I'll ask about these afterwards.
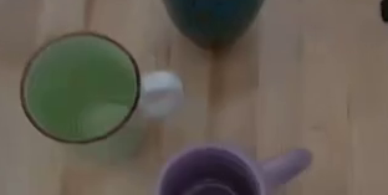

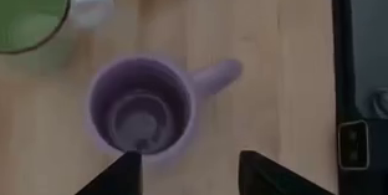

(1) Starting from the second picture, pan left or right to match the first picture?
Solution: Left
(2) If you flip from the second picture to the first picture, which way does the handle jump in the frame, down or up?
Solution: Down
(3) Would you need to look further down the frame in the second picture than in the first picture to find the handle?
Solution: No
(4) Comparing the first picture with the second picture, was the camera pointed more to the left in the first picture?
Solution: Yes
